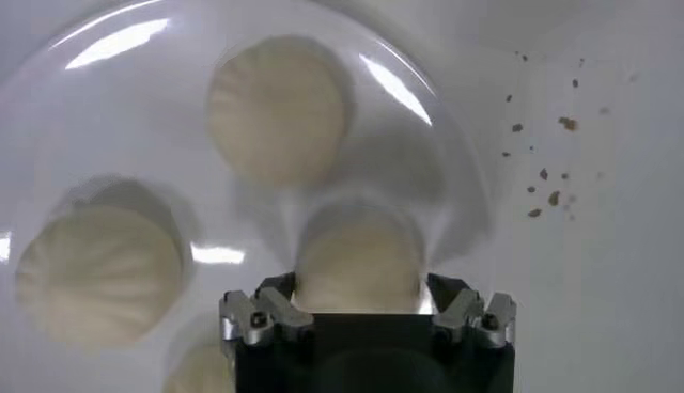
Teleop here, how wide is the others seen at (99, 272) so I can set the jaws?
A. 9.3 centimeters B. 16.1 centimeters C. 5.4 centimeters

A

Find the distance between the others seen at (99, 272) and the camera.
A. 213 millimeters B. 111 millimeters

A

